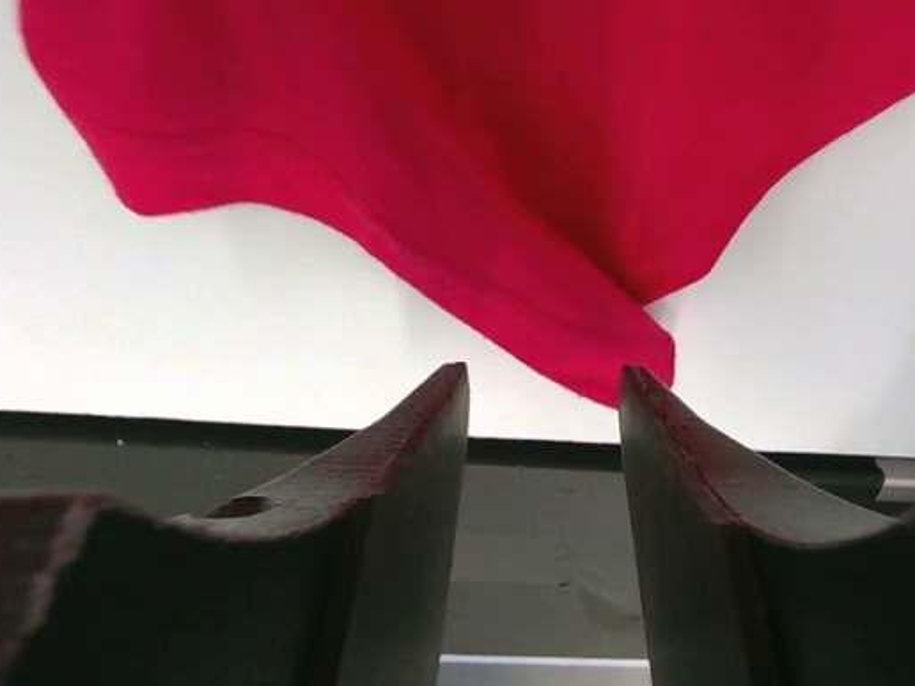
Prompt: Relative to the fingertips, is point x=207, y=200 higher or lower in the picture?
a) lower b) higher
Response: b) higher

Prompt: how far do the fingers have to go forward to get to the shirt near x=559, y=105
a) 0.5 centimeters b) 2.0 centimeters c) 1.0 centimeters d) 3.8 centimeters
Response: d) 3.8 centimeters

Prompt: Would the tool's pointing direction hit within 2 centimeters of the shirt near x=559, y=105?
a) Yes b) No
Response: b) No

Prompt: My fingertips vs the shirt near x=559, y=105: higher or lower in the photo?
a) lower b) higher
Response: a) lower

